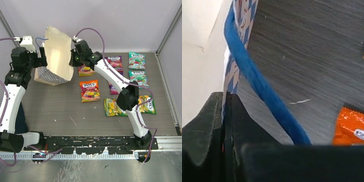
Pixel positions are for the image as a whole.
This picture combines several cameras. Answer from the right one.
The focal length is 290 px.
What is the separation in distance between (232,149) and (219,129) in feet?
0.06

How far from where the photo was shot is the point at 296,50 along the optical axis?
1.147 ft

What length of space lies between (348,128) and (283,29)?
133mm

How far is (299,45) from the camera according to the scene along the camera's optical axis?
0.35m

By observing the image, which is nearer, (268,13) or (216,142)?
(216,142)

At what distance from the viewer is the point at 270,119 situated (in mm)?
365

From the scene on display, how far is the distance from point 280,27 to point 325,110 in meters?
0.11

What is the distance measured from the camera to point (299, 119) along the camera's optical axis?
1.164 feet

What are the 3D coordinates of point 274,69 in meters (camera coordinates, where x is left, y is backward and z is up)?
(-0.001, -0.359, 0.026)

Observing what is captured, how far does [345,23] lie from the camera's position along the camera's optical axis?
0.33 meters

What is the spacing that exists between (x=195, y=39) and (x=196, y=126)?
0.963 feet

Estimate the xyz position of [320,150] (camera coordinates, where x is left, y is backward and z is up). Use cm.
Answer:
(-0.5, -3.6, -0.7)

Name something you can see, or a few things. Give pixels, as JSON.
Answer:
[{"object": "blue cord handle", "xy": [262, 82]}]

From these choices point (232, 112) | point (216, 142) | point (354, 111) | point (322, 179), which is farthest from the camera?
point (354, 111)

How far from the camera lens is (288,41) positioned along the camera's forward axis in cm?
35.2

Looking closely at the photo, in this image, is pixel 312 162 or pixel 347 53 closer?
pixel 312 162

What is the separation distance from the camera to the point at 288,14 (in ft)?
1.15

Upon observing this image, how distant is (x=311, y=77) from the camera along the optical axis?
0.35 m
